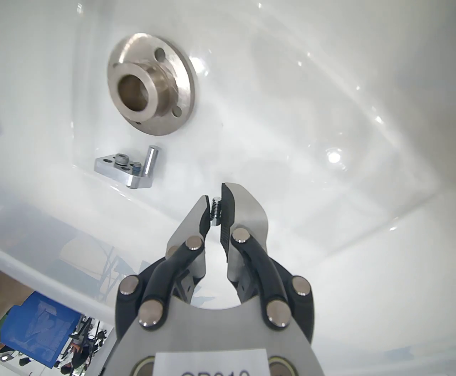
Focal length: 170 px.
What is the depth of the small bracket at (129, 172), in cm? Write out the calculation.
Physical size ≈ 3.0 cm
Edge pixels: (125, 154), (133, 188)
Size in pixels = √((133 - 125)² + (188 - 154)²) = 35 px
Distance from the camera = focal length · physical size / size in pixels = 170 · 3.0 / 35 = 14.6 cm
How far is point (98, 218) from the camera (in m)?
0.214
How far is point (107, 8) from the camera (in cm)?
8.8
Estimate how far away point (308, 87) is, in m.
0.096
